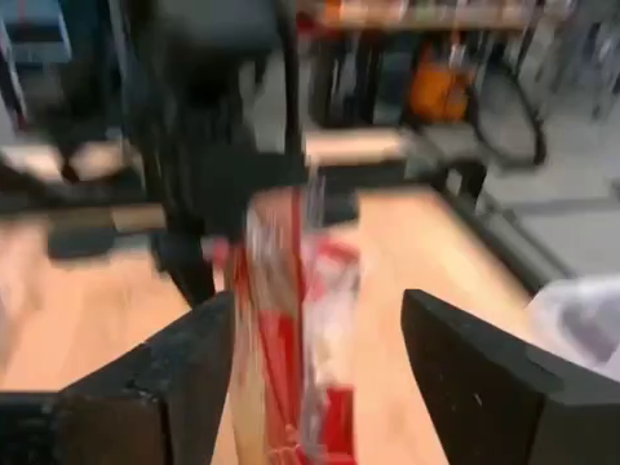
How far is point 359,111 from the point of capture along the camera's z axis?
8.896 feet

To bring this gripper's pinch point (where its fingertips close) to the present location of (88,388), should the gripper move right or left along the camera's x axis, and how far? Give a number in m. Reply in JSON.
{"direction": "left", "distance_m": 0.033}

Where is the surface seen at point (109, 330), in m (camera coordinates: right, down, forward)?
(-0.178, 0.086, 0.357)

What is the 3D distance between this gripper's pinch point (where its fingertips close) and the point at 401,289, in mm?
335

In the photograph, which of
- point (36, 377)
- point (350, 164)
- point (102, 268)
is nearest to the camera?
point (36, 377)

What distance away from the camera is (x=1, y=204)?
1.533ft

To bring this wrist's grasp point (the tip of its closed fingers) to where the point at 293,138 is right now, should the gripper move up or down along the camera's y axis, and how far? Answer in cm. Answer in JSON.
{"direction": "up", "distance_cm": 6.5}

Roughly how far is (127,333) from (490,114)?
320.0 centimetres

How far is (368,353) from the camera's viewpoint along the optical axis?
0.364 meters

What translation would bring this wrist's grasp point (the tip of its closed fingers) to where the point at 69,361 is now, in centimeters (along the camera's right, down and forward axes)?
(-20.0, 8.7, 21.8)

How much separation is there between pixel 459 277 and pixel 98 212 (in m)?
0.424

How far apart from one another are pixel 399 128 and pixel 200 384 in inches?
112.93

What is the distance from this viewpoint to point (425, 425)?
1.033 feet

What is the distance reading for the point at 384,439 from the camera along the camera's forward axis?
30.3 cm

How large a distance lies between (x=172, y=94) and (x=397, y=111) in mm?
2814

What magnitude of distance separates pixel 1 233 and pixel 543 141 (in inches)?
111.43

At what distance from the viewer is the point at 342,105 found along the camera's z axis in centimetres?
269.0

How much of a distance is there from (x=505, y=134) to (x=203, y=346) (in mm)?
3056

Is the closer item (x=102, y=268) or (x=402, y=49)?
(x=102, y=268)

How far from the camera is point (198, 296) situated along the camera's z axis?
0.775ft

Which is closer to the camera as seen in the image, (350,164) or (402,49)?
(350,164)

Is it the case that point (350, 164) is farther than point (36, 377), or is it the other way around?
point (350, 164)

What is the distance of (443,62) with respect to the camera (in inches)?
111.10

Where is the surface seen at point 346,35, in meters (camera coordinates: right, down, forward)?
(0.239, -1.307, 2.804)

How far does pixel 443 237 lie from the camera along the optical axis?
0.513m

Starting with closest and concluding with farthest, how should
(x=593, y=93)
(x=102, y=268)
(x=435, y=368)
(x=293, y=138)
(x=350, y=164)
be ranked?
(x=435, y=368) → (x=293, y=138) → (x=102, y=268) → (x=350, y=164) → (x=593, y=93)

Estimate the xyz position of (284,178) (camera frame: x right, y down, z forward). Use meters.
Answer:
(-0.012, -0.026, 0.202)
